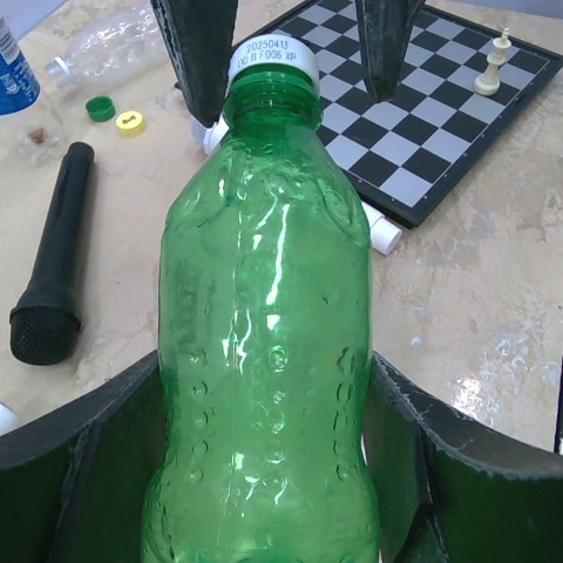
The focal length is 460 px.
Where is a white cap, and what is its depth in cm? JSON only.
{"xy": [264, 49], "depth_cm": 13.7}
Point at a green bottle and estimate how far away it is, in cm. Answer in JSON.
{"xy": [262, 481], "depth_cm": 9.6}
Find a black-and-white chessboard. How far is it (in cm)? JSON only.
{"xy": [405, 149], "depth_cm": 44.1}
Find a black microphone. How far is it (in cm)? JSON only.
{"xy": [45, 317], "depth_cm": 33.0}
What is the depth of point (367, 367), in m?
0.122
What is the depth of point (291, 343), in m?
0.104
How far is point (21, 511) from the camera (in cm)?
6.1
